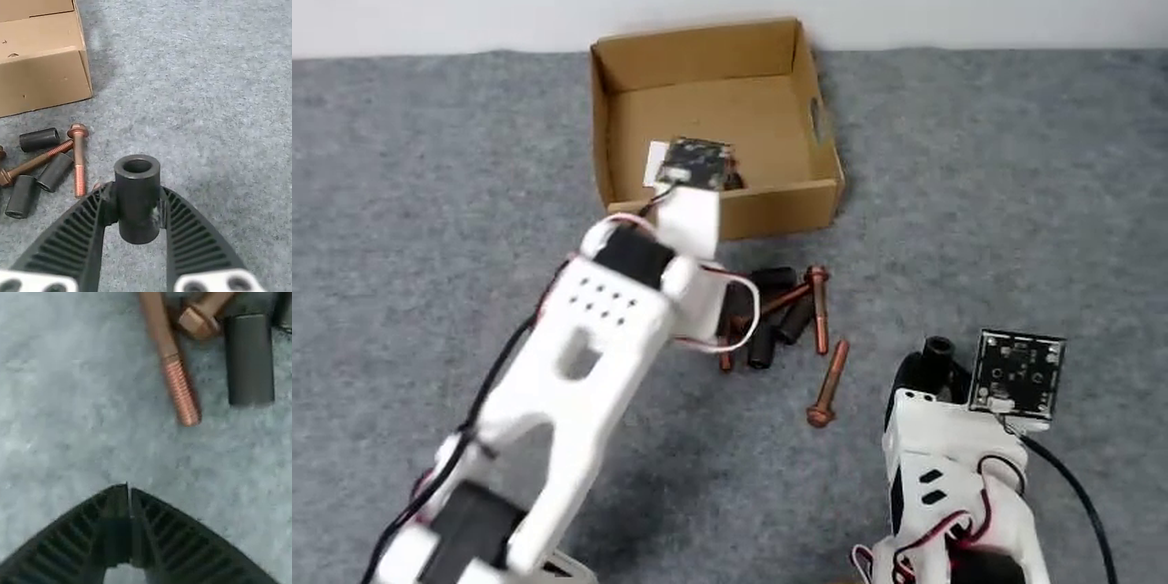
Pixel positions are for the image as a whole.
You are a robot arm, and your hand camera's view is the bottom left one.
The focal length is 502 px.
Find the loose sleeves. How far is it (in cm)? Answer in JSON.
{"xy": [250, 357], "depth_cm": 18.9}
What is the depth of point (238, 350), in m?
0.189
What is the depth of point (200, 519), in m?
0.214
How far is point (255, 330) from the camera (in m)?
0.187
